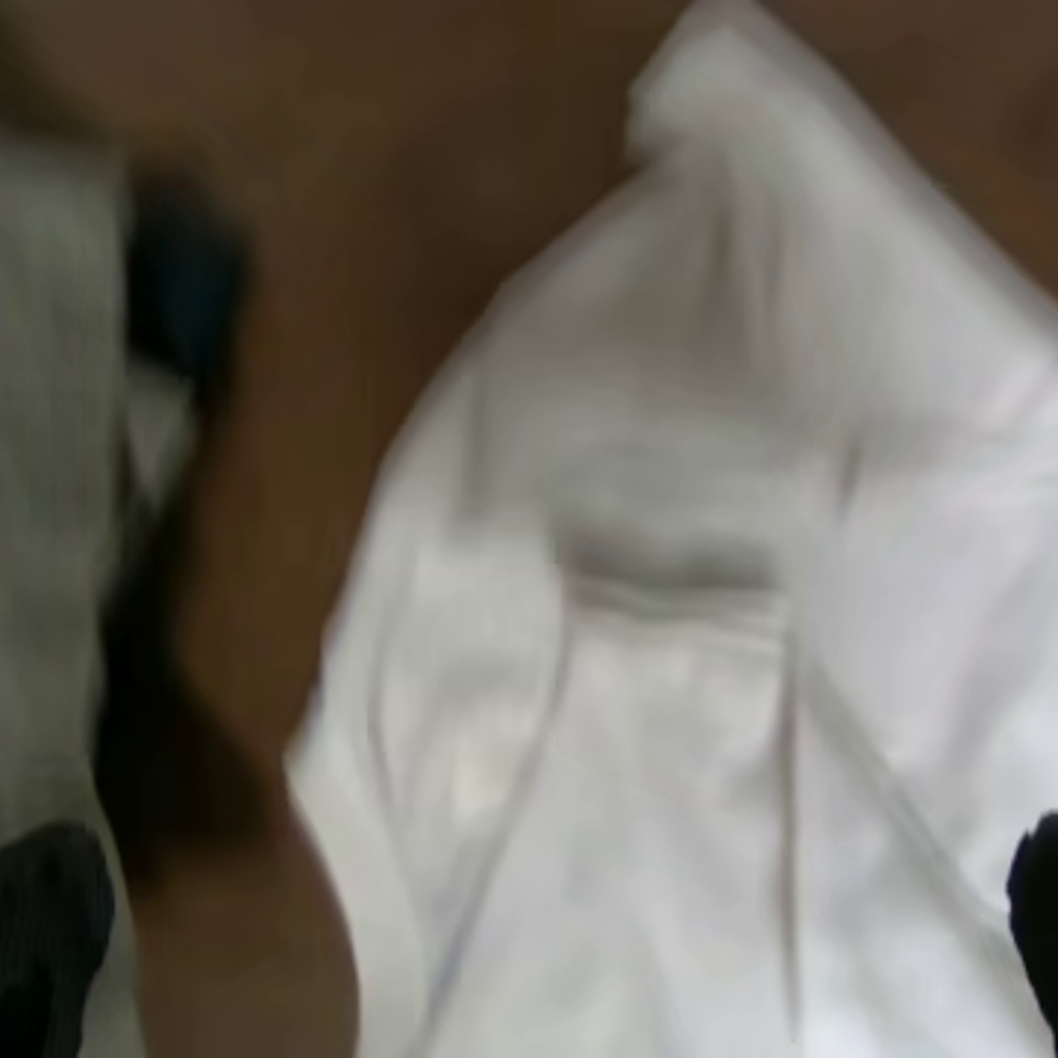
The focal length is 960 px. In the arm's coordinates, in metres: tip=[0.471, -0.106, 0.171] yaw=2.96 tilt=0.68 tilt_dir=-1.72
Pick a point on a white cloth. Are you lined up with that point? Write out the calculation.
White cloth: at (833, 589)
Spot straight below the gripper: (570, 787)
Gap right in the picture ~ 0.078 m
Gap up in the picture ~ 0.058 m
Picture right, in the arm's axes = (cos(yaw), sin(yaw)) = (cos(2.96), sin(2.96)) = (-0.984, 0.181)
Picture up, in the arm's axes = (-sin(yaw), cos(yaw)) = (-0.181, -0.984)
Move = gap right * picture right + gap up * picture up = 0.078 * (-0.984, 0.181) + 0.058 * (-0.181, -0.984) = (-0.087, -0.043) m
Goal = tip + move = (0.471, -0.106) + (-0.087, -0.043) = (0.384, -0.149) m
Length of the move = sqrt((-0.087)**2 + (-0.043)**2) = 0.097 m
Lined up (within 0.02 m)? 0.097 >= 0.02, so no
